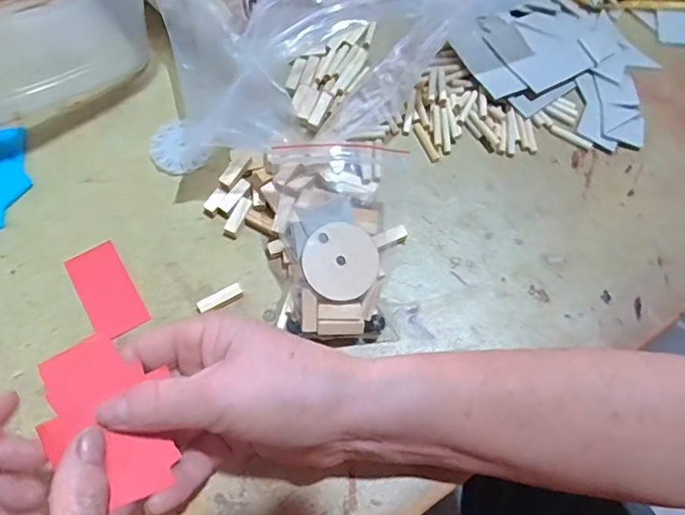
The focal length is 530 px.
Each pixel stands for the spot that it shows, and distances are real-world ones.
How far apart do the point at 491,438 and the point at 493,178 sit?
0.180 m

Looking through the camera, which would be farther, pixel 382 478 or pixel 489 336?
pixel 489 336

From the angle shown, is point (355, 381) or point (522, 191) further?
point (522, 191)

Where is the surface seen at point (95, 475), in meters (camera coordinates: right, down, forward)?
(-0.102, 0.090, 0.219)

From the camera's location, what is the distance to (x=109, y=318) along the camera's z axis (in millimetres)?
312

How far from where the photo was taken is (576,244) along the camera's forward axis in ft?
1.139

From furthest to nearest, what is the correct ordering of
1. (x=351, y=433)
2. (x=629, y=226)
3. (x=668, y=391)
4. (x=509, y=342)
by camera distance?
(x=629, y=226) → (x=509, y=342) → (x=668, y=391) → (x=351, y=433)

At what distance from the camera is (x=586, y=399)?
252 mm

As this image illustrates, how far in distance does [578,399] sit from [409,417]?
83 millimetres

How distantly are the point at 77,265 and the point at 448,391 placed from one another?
0.233 m

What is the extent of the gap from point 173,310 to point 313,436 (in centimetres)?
13.3

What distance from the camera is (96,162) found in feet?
1.151

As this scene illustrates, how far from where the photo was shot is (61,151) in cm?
35.4

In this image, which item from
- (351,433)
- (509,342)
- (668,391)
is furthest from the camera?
(509,342)

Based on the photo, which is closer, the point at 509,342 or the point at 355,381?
the point at 355,381

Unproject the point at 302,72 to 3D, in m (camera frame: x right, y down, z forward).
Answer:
(-0.028, -0.129, 0.375)

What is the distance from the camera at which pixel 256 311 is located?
31.8 centimetres

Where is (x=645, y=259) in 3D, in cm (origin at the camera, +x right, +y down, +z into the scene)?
(19.6, 0.1, 34.6)

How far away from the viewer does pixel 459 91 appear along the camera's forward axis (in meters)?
0.372

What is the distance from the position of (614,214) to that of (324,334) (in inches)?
8.37

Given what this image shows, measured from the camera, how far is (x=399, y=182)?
0.350m

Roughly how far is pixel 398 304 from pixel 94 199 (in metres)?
0.205

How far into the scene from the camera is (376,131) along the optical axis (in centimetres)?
36.3
